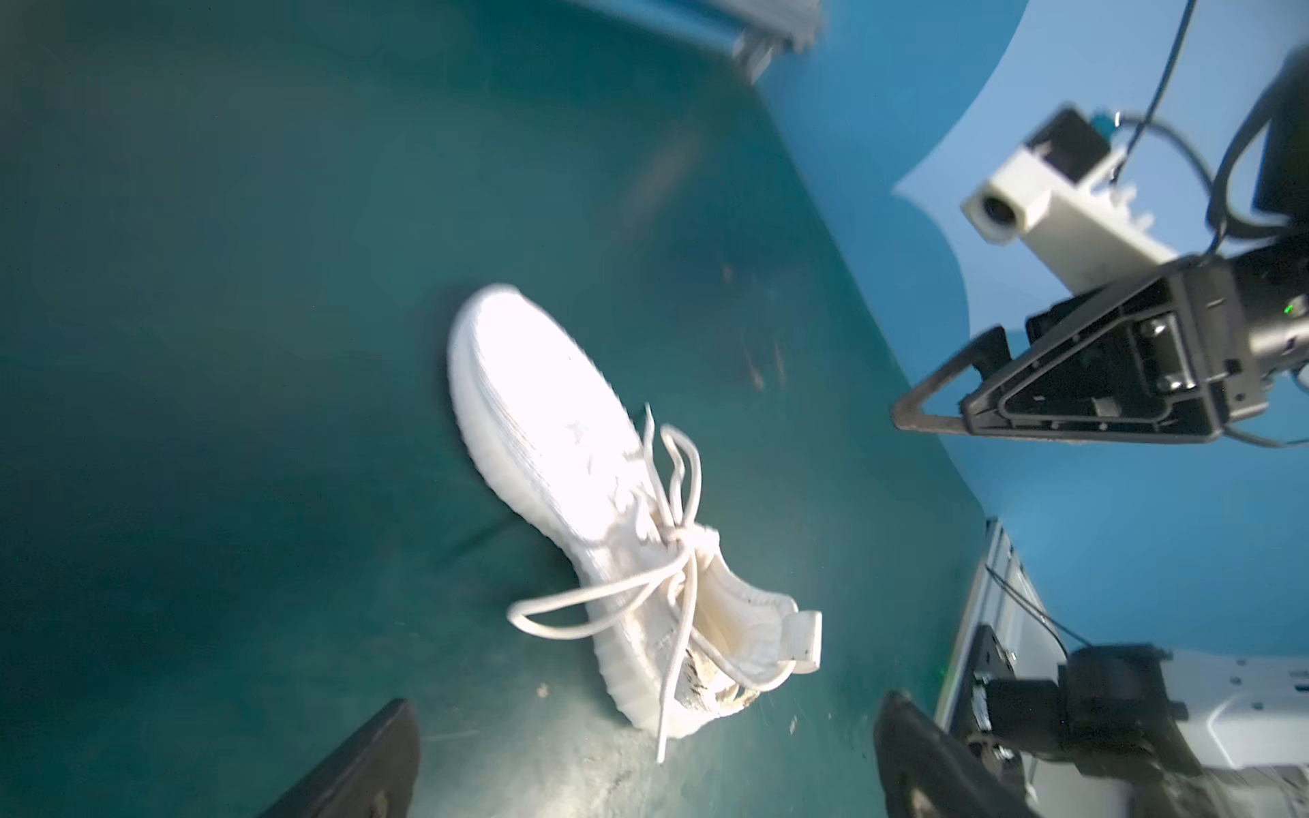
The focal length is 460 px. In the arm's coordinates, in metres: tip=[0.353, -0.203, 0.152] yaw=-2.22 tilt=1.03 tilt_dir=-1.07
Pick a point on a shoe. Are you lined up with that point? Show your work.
Shoe: pixel (702, 640)
Where the gripper would land if lowered straight down: (454, 693)
Gap right in the image: about 0.084 m
Gap up in the image: about 0.018 m
Image right, in the arm's axes = (cos(yaw), sin(yaw)) = (cos(-2.22), sin(-2.22)) = (-0.605, -0.797)
Image up, in the arm's axes = (-sin(yaw), cos(yaw)) = (0.797, -0.605)
Move = gap right * image right + gap up * image up = 0.084 * (-0.605, -0.797) + 0.018 * (0.797, -0.605) = (-0.036, -0.078) m
Goal = tip + move = (0.353, -0.203) + (-0.036, -0.078) = (0.317, -0.281) m
Distance to move = sqrt((-0.036)^2 + (-0.078)^2) = 0.086 m
Lined up (within 0.02 m)? 0.086 >= 0.02, so no
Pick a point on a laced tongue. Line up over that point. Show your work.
Laced tongue: pixel (675, 521)
Where the gripper would land if lowered straight down: (454, 693)
Gap right in the image: about 0.080 m
Gap up in the image: about 0.071 m
Image right, in the arm's axes = (cos(yaw), sin(yaw)) = (cos(-2.22), sin(-2.22)) = (-0.605, -0.797)
Image up, in the arm's axes = (-sin(yaw), cos(yaw)) = (0.797, -0.605)
Move = gap right * image right + gap up * image up = 0.080 * (-0.605, -0.797) + 0.071 * (0.797, -0.605) = (0.008, -0.107) m
Goal = tip + move = (0.353, -0.203) + (0.008, -0.107) = (0.361, -0.310) m
Distance to move = sqrt(0.008^2 + (-0.107)^2) = 0.107 m
Already lined up (within 0.02 m)? 0.107 >= 0.02, so no
